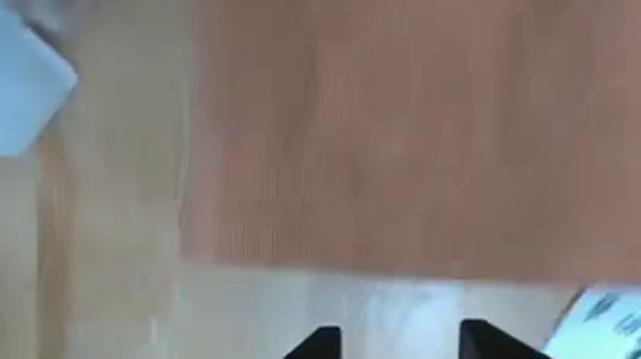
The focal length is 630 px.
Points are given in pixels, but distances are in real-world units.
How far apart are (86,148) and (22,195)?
1.00 inches

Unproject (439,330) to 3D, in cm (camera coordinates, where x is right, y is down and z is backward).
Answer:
(3.8, 4.8, -19.5)

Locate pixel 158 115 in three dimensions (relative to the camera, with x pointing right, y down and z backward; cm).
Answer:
(-4.8, -1.9, -19.5)

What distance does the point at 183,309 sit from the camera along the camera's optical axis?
0.199 m

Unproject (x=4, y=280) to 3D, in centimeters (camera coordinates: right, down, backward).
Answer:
(-10.0, 3.2, -20.1)

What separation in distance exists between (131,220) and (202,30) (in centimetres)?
6.2

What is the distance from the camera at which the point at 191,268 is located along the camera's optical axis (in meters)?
0.198

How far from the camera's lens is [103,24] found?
19.3cm

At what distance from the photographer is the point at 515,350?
0.089m

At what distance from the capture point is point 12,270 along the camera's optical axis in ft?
0.660

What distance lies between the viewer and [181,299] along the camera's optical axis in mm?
199

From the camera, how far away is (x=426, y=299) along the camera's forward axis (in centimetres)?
19.5

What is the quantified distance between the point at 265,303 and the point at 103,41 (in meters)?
0.092

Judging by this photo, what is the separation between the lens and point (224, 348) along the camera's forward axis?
0.655 feet

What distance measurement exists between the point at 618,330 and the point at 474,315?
0.047 meters

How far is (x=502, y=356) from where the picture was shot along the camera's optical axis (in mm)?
86

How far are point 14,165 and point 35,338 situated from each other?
0.055 meters
